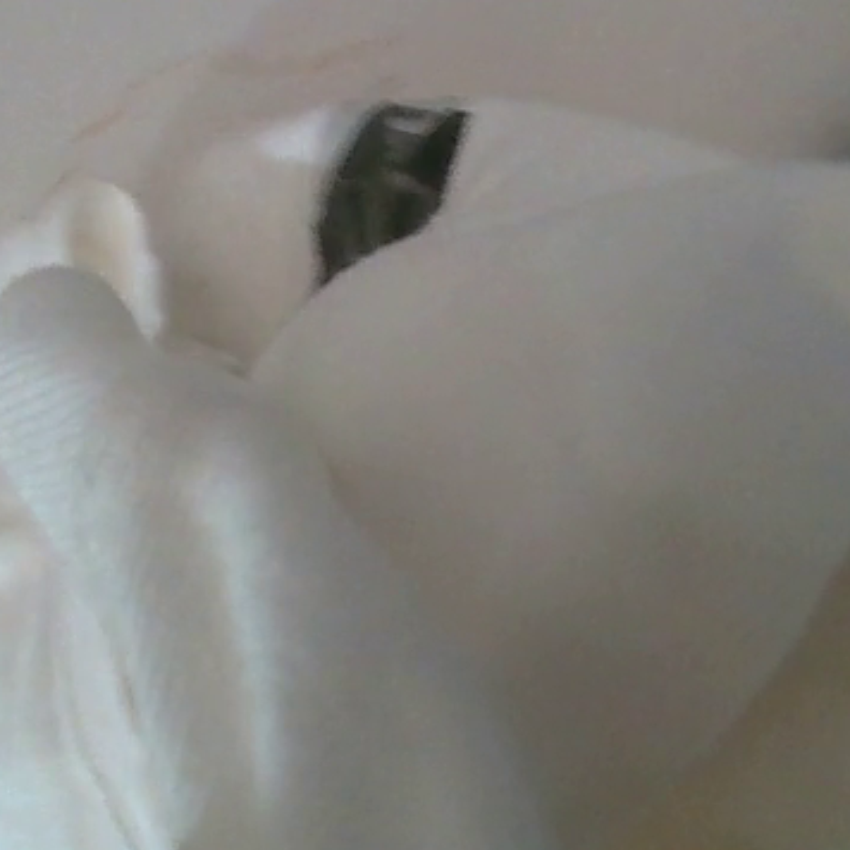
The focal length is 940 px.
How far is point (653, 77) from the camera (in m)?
0.247
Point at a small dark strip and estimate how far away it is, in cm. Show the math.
Pixel: (390, 175)
Endpoints: (330, 176), (436, 212)
Size in pixels = sqrt((436 - 330)^2 + (212 - 176)^2) = 112 px
Physical size ≈ 3.0 cm
Depth = focal length * physical size / size in pixels = 940 * 3.0 / 112 = 25.2 cm
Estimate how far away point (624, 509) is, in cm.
19.2
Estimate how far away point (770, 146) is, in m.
0.247
